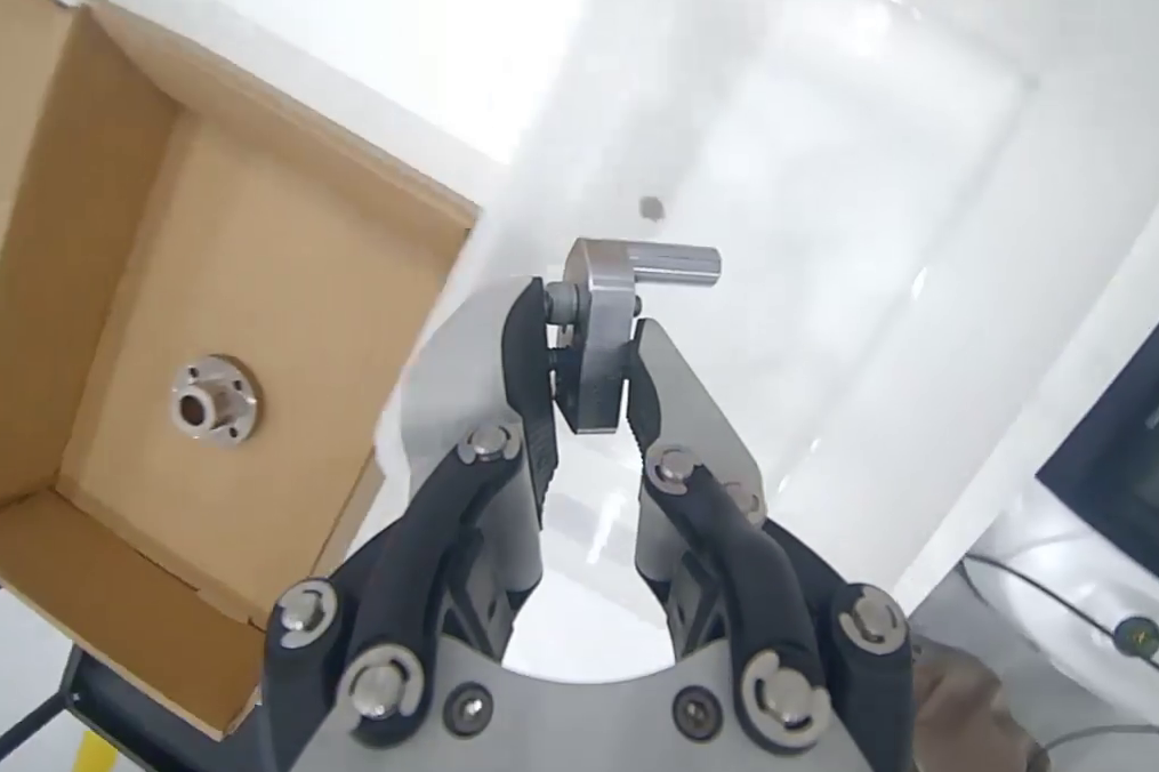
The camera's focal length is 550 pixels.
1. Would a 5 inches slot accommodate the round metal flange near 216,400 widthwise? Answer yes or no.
yes
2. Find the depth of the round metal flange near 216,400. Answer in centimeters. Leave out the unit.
31.1
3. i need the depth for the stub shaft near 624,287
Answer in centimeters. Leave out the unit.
12.6
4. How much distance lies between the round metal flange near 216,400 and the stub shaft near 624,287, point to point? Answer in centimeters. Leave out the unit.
28.6
